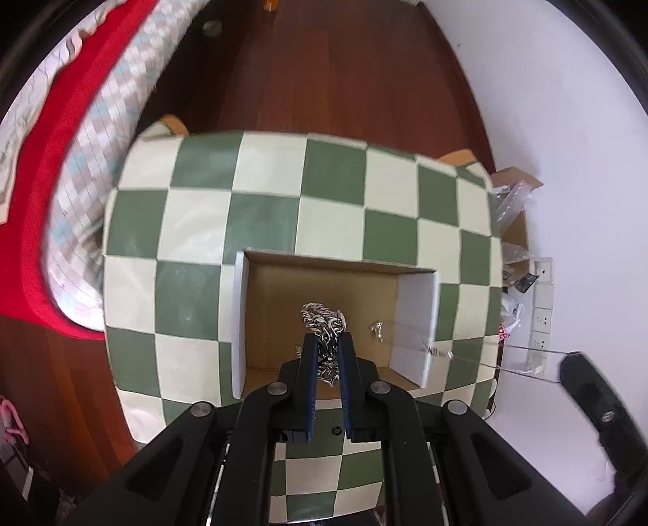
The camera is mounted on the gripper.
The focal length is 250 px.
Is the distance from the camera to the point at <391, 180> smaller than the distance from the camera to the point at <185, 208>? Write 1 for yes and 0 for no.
0
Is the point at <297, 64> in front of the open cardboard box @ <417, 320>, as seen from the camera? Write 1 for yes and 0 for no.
0
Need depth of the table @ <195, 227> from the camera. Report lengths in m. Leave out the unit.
0.233
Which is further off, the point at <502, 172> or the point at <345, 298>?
point at <502, 172>
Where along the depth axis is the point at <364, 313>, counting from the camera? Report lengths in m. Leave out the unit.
0.277
